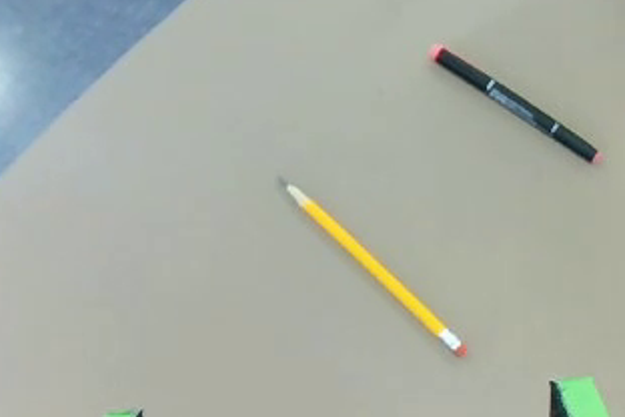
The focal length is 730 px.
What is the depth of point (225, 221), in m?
0.463
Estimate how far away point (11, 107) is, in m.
1.592
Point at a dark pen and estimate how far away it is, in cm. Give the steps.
Location: (443, 57)
Edges: (432, 48), (602, 161)
Apparent size = √((602 - 432)² + (161 - 48)²) = 204 px
Real size ≈ 14.0 cm
Depth = focal length × real size / apparent size = 730 × 14.0 / 204 = 50.1 cm
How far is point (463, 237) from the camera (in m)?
0.454
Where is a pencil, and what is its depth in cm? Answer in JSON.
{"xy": [301, 197], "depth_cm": 46.2}
